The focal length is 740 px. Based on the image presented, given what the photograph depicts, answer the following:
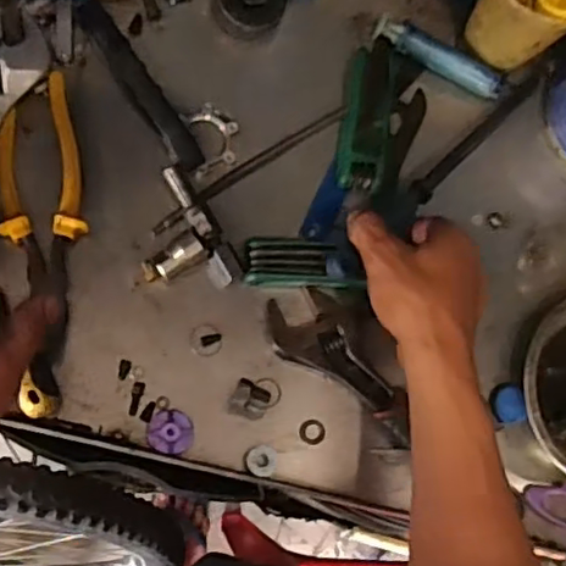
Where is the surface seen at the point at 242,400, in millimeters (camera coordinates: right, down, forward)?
(-30, 87, 538)

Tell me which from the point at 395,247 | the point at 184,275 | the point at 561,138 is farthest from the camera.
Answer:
the point at 561,138

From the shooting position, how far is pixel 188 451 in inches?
21.12

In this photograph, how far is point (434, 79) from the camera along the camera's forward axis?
0.649 metres

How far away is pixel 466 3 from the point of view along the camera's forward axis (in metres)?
0.642

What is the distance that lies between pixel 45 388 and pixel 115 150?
196mm

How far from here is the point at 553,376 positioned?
62.0 centimetres

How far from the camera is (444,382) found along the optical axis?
1.483ft

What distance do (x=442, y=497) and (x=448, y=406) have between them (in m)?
0.054

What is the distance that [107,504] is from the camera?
2.583ft

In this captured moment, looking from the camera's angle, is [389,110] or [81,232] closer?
[81,232]

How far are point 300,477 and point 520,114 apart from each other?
1.172ft

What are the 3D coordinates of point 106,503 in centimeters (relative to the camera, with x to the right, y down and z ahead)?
(-19.5, 24.3, 78.7)

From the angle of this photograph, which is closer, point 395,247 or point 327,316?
point 395,247

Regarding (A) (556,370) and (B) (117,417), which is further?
(A) (556,370)

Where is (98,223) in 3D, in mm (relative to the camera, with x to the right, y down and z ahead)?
(-141, -43, 568)

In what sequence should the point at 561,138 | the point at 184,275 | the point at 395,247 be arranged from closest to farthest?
the point at 395,247 < the point at 184,275 < the point at 561,138

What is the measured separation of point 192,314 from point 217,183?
10.5 centimetres

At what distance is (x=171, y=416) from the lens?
0.534m

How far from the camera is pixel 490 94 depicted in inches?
25.31

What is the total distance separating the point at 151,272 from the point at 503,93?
1.042 feet

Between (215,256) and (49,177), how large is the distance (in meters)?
0.139

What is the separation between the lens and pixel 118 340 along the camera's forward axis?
1.811 feet
